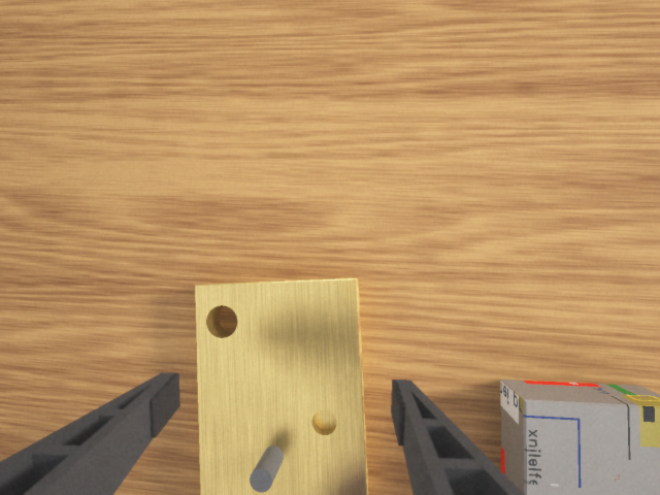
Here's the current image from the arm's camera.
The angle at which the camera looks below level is 83°.
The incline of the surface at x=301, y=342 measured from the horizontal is 0°.
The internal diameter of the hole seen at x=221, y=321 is 1.5 centimeters.
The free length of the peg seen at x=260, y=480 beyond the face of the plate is 2.0 centimeters.
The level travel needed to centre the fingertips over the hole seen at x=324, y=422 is 2.9 centimeters.
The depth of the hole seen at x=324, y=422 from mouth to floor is 0.6 centimeters.
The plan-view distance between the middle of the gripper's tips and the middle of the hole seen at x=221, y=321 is 4.3 centimeters.
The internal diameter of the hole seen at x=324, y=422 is 1.1 centimeters.
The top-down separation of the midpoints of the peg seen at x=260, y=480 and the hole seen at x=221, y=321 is 6.3 centimeters.
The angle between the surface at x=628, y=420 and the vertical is 90°.
